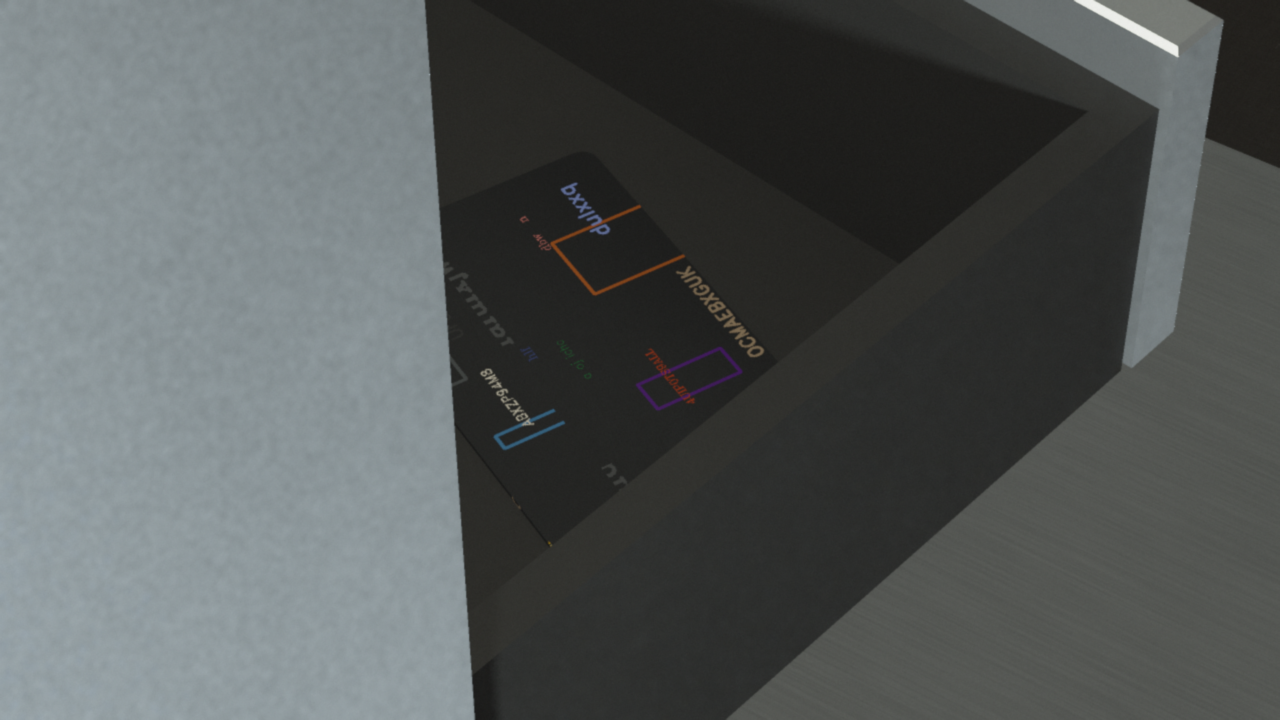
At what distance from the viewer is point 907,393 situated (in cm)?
49.6

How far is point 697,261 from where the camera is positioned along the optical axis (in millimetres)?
573

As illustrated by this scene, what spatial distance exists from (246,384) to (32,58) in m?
0.058

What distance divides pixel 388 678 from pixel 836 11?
0.200 meters

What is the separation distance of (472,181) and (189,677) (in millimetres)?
248

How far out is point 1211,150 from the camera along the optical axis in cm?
86.7

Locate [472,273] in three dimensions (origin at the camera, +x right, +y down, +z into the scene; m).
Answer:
(-0.029, -0.015, 0.570)

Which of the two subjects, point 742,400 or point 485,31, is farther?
point 485,31

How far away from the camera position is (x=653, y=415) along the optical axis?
54.6cm

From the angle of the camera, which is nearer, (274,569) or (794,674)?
(274,569)

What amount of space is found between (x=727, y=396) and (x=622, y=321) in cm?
2.5

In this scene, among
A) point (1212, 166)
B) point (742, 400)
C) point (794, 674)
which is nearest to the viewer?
point (742, 400)

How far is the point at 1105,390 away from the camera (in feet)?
2.647

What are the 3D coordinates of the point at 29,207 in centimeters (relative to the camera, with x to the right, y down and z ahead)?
(-5.5, -1.4, 29.0)

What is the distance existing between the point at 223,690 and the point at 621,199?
0.788 feet

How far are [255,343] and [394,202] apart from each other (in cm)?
2.1

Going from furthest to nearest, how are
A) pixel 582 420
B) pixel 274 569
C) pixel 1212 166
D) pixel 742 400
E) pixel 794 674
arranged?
pixel 1212 166
pixel 794 674
pixel 582 420
pixel 742 400
pixel 274 569

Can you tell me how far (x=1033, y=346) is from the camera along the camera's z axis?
52.4 cm

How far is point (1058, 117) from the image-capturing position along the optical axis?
52.0 centimetres

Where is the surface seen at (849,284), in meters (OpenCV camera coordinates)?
(0.037, -0.013, 0.569)

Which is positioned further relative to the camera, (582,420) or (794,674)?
(794,674)

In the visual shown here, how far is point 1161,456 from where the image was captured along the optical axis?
0.791 m

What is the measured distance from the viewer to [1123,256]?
1.750 feet
